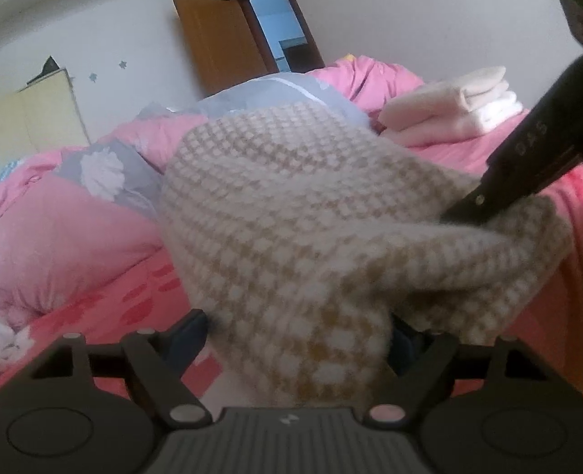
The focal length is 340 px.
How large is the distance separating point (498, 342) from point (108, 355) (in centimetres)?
11.5

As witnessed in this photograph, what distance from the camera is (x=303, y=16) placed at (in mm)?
2093

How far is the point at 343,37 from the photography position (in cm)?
192.5

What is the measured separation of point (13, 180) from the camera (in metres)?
0.54

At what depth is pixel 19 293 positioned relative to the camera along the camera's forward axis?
1.554 feet

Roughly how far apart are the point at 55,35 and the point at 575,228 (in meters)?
3.29

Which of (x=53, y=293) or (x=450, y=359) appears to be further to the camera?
(x=53, y=293)

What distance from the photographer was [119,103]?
2.33 meters

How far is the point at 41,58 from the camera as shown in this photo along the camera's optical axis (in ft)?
6.40

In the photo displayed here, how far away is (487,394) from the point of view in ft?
0.20

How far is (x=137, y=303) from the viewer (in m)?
0.42

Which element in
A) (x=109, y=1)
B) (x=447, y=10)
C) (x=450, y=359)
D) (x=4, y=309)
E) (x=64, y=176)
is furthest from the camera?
(x=109, y=1)

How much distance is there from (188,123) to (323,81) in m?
0.34

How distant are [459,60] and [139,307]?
1.72 meters

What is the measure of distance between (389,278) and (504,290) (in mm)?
67

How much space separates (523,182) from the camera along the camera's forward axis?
0.446 ft

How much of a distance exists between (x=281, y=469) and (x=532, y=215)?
0.562 feet

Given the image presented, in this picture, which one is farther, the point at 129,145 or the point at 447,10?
the point at 447,10

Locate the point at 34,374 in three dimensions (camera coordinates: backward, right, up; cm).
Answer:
(-6.5, -6.8, -3.6)

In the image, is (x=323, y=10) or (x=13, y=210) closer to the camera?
(x=13, y=210)

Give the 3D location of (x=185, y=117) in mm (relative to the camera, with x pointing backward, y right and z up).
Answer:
(-680, -231, 260)

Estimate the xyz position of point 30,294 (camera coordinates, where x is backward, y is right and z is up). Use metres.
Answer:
(-0.483, -0.483, -0.106)

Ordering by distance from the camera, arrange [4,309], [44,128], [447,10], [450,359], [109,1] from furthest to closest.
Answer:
[109,1] → [44,128] → [447,10] → [4,309] → [450,359]
